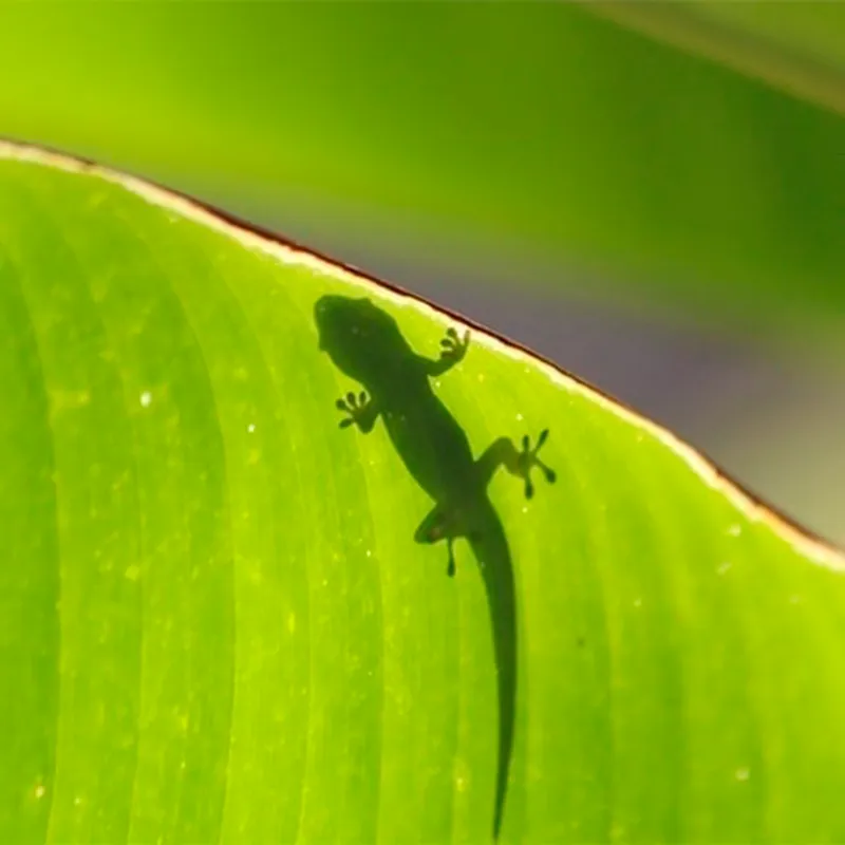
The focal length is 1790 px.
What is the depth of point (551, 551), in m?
0.315
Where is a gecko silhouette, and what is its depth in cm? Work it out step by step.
Location: (436, 465)
Opposite edges: (369, 300), (495, 837)
Span in pixels = √((495 - 369)² + (837 - 300)²) = 552 px
Physical span ≈ 10.0 cm
Depth = focal length · physical span / span in pixels = 1790 · 10.0 / 552 = 32.4 cm
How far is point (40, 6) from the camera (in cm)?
34.7
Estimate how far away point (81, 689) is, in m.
0.296
